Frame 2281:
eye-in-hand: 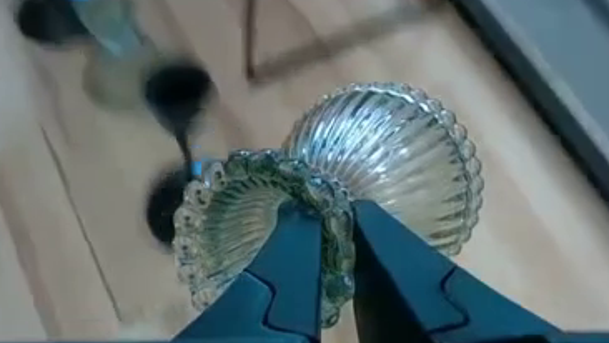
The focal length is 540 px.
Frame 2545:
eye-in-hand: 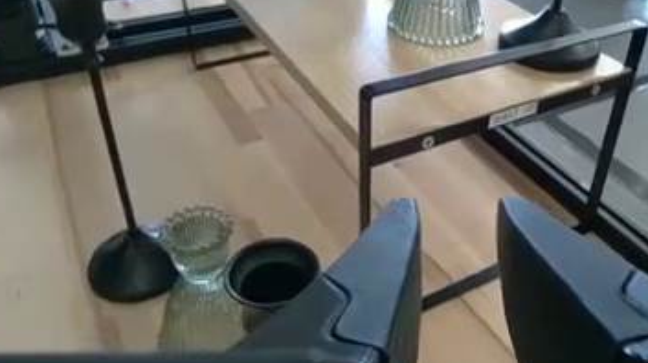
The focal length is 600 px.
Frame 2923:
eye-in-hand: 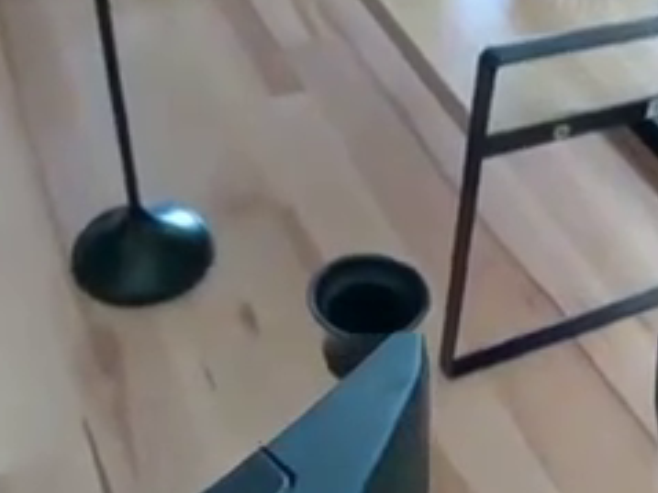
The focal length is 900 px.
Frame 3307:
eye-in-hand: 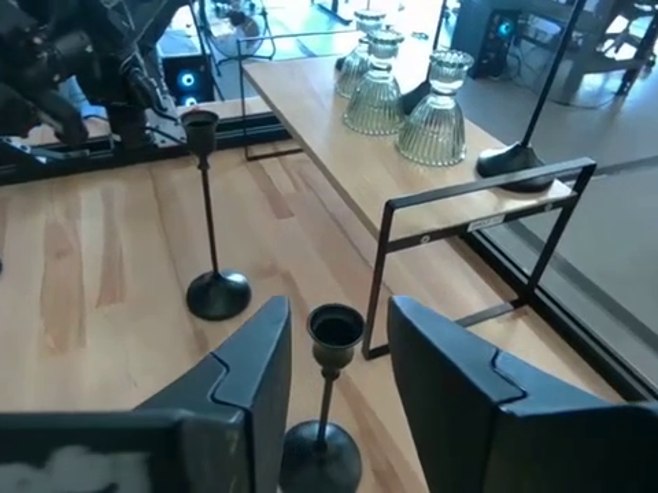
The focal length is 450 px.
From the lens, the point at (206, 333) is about 43.9cm away.
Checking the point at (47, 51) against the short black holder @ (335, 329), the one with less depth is the short black holder @ (335, 329).
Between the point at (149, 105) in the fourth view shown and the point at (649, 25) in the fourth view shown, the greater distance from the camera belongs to the point at (649, 25) in the fourth view shown.
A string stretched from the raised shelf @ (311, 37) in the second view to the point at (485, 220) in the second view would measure 19.9cm.
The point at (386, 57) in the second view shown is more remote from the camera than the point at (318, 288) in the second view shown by 30.9cm.
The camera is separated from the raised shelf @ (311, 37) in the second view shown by 40.4cm.
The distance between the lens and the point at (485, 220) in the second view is 46.9cm.
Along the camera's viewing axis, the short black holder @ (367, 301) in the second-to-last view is 25.2cm out.
